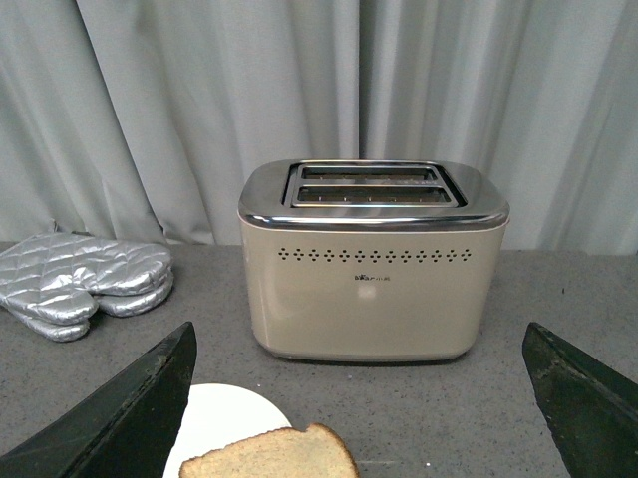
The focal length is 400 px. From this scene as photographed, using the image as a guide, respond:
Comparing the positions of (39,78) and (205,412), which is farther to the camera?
(39,78)

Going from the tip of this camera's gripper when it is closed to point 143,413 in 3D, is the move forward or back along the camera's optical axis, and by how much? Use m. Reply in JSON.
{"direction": "back", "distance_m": 0.025}

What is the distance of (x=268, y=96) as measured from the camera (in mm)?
514

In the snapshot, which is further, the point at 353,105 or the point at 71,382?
the point at 353,105

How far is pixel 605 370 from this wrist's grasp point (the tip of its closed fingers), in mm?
54

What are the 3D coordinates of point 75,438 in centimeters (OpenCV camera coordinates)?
(-3.9, 3.1, 6.3)

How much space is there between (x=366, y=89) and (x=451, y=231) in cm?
29.4

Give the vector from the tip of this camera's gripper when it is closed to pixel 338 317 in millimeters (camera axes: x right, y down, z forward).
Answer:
(11, 50, 289)

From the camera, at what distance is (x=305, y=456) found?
31.3cm

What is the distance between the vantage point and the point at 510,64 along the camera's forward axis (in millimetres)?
541

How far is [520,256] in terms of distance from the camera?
0.62 metres

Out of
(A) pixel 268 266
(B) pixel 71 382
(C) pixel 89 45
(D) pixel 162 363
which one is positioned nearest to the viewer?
(D) pixel 162 363

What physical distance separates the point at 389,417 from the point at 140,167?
1.543 feet

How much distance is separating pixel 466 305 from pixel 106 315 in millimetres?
441

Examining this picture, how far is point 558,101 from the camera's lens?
52.5cm

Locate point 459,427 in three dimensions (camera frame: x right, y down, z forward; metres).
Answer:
(0.130, 0.172, 0.368)

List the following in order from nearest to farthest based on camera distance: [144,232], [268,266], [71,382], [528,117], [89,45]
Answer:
1. [268,266]
2. [71,382]
3. [89,45]
4. [528,117]
5. [144,232]

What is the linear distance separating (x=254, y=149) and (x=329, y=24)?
18.7 cm

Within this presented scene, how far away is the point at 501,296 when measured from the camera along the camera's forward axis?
21.13 inches

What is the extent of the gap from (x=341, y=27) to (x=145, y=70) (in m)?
0.26

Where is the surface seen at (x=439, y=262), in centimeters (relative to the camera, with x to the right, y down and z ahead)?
(10.6, 1.7, 35.3)

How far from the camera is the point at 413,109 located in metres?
0.57

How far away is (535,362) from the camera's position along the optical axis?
0.09 meters

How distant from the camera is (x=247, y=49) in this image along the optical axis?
481 mm

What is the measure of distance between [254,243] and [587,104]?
1.548ft

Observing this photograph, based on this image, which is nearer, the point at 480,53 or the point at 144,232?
the point at 480,53

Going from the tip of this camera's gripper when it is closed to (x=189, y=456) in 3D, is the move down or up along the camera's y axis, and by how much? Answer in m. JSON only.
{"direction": "down", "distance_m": 0.166}
